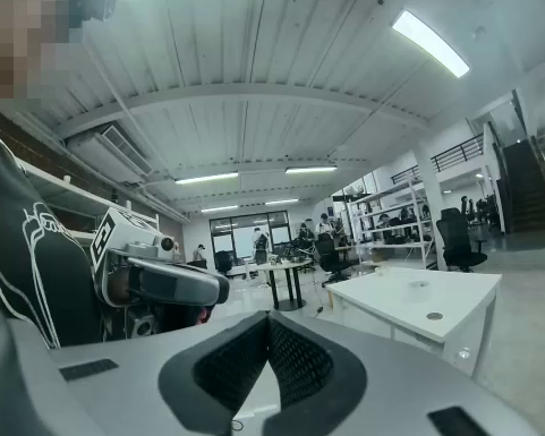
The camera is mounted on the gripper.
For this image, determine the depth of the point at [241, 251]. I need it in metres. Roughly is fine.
About 4.78m.

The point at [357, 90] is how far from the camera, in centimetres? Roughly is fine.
About 173cm.

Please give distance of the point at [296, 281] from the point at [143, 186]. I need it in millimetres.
About 3176mm.

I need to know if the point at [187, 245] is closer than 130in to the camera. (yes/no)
No.

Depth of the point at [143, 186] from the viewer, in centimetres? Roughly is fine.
About 271cm.

